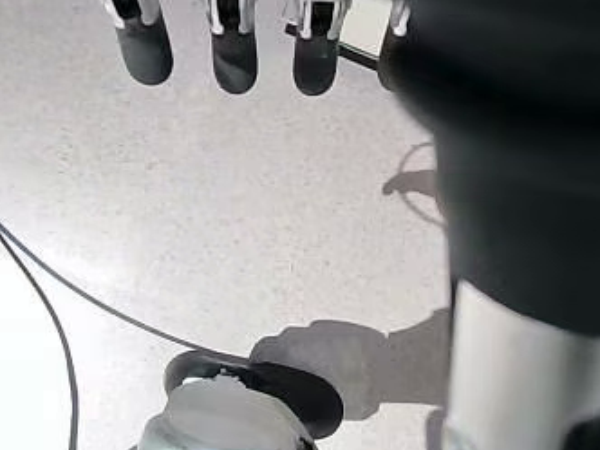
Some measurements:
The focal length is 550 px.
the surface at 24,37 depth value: 63.5 cm
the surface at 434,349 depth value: 64.6 cm
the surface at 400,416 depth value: 62.6 cm
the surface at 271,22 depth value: 68.5 cm
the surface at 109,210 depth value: 61.4 cm
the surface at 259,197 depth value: 64.2 cm
